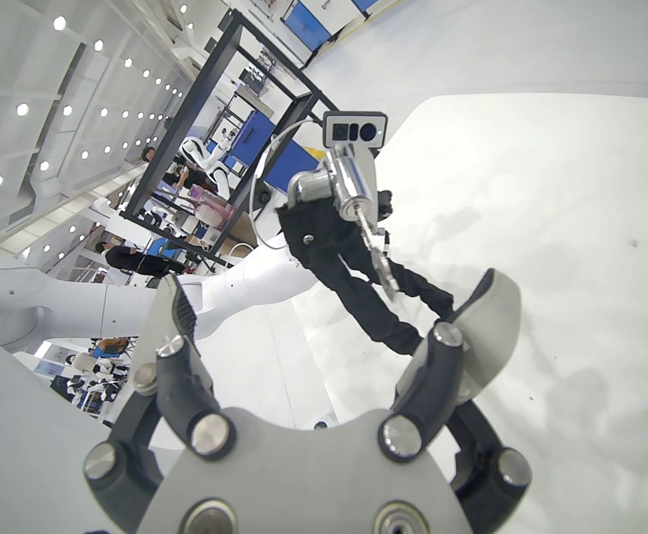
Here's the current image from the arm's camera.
what depth is the spot at pixel [550, 496] at
I need it in centimetres. No need to be exact.
Answer: 20 centimeters
Please estimate how far the spot at pixel [559, 255] lies from the spot at pixel [550, 496]. I need it in centimetres. No need to be exact.
Answer: 24 centimeters
Estimate the distance between the camera and the spot at pixel [141, 365]. I need it in centimetres. No need to be exact.
Answer: 8 centimeters
Estimate the camera's range to the spot at pixel [559, 255]. I need it in centimetres. No need to be exact.
Answer: 28 centimeters
The spot at pixel [509, 295] further away than the spot at pixel [516, 183]? True or false?
Answer: false
